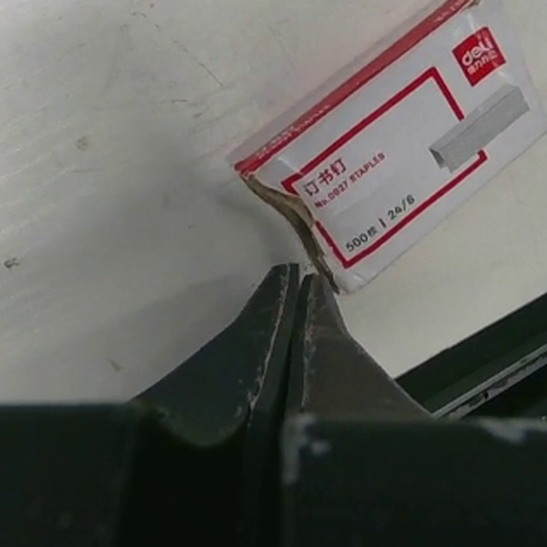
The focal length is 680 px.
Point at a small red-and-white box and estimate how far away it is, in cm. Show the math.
Position in the image: (404, 133)
Opposite edges: (292, 223), (517, 43)
Size in the image = √((517 - 292)² + (223 - 43)²) = 288 px
True size ≈ 6.5 cm
Distance = focal length × true size / size in the image = 680 × 6.5 / 288 = 15.3 cm
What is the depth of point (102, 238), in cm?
14.5
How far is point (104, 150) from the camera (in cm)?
14.0
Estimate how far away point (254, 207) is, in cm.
15.4
